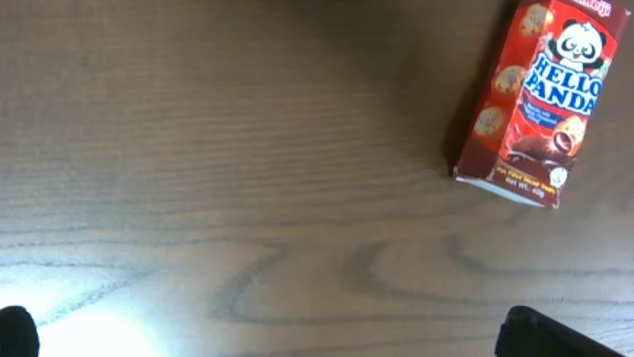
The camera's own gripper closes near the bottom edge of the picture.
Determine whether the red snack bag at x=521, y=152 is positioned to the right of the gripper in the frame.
Yes.
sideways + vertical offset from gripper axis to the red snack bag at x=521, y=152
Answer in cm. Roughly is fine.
right by 17, then down by 4
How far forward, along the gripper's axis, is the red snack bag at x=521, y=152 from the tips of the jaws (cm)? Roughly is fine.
21
